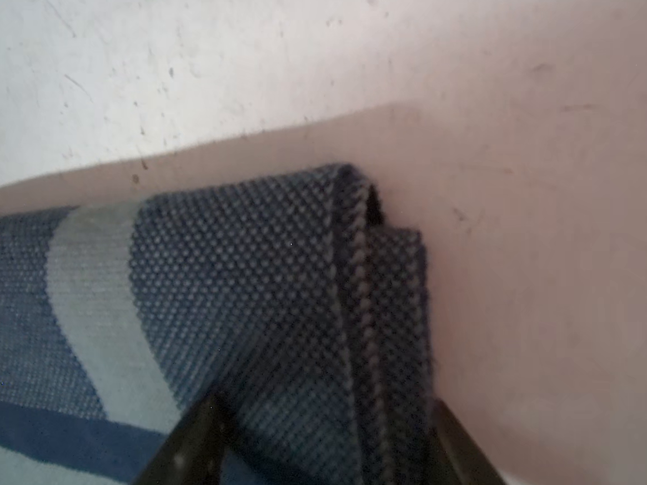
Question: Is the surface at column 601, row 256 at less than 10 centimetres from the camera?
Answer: yes

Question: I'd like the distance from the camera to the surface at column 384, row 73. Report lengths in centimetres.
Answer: approximately 8.2 centimetres

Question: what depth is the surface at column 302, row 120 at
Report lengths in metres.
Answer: approximately 0.092 metres

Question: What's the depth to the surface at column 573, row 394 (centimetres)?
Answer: approximately 8.5 centimetres

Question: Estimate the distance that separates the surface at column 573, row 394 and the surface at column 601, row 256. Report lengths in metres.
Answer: approximately 0.030 metres

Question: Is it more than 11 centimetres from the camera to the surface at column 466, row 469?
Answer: no

